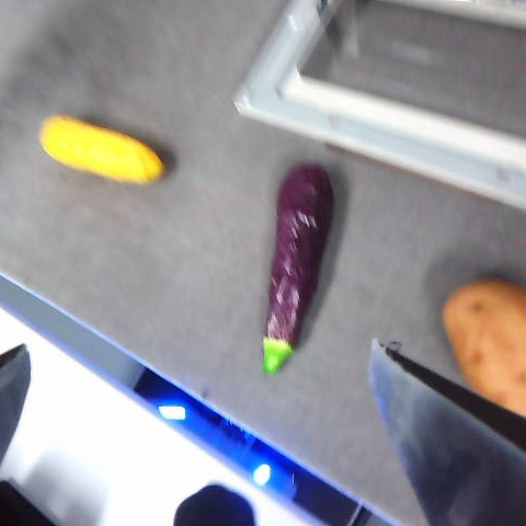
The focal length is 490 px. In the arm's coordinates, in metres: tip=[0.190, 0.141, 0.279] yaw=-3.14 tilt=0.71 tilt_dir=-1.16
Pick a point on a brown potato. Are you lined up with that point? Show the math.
Brown potato: at (496, 322)
Spot straight below the gripper: (315, 385)
Error right in the picture ≈ 0.116 m
Error up in the picture ≈ 0.037 m
Picture right, in the arm's axes = (cos(yaw), sin(yaw)) = (cos(-3.14), sin(-3.14)) = (-1.000, -0.002)
Picture up, in the arm's axes = (-sin(yaw), cos(yaw)) = (0.002, -1.000)
Move = error right * picture right + error up * picture up = 0.116 * (-1.000, -0.002) + 0.037 * (0.002, -1.000) = (-0.116, -0.037) m
Goal = tip + move = (0.190, 0.141) + (-0.116, -0.037) = (0.074, 0.104) m
Distance to move = sqrt((-0.116)^2 + (-0.037)^2) = 0.122 m
Lined up (within 0.02 m)? 0.122 >= 0.02, so no
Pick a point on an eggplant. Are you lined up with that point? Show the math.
Eggplant: at (306, 199)
Spot straight below the gripper: (315, 385)
Error right in the picture ≈ 0.004 m
Error up in the picture ≈ 0.136 m
Picture right, in the arm's axes = (cos(yaw), sin(yaw)) = (cos(-3.14), sin(-3.14)) = (-1.000, -0.002)
Picture up, in the arm's axes = (-sin(yaw), cos(yaw)) = (0.002, -1.000)
Move = error right * picture right + error up * picture up = 0.004 * (-1.000, -0.002) + 0.136 * (0.002, -1.000) = (-0.004, -0.136) m
Goal = tip + move = (0.190, 0.141) + (-0.004, -0.136) = (0.186, 0.005) m
Distance to move = sqrt((-0.004)^2 + (-0.136)^2) = 0.136 m
Lined up (within 0.02 m)? 0.136 >= 0.02, so no
